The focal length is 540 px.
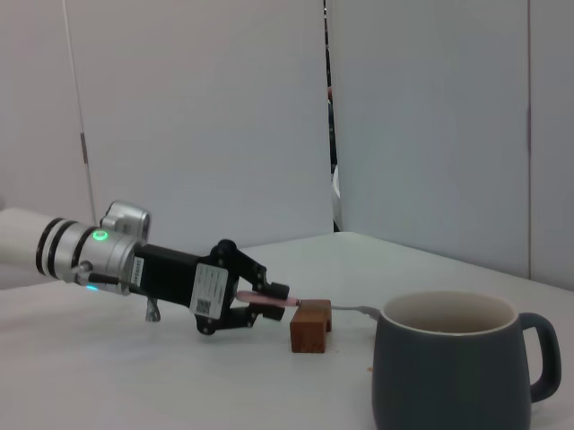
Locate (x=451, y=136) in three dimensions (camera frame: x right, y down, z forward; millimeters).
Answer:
(213, -107, 733)

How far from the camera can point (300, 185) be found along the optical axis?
37.88 inches

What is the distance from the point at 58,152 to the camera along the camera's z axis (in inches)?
31.20

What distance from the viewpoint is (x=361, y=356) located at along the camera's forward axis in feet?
1.572

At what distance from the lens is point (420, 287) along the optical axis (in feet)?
2.181

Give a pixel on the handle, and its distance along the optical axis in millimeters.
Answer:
(256,298), 516 millimeters

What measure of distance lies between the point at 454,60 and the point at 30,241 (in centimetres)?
54.1

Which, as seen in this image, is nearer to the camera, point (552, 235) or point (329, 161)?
point (552, 235)

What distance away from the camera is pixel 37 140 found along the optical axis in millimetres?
779

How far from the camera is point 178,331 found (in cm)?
56.3

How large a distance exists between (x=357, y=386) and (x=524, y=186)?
1.166 ft

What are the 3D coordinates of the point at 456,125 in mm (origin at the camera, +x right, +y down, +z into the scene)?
(216, -119, 723)

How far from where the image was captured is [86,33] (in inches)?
30.74

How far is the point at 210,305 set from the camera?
50.0cm

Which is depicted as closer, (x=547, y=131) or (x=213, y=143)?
(x=547, y=131)

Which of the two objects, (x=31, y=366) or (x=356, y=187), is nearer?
(x=31, y=366)

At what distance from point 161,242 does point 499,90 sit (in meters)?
0.543

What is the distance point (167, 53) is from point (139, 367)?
0.519 meters
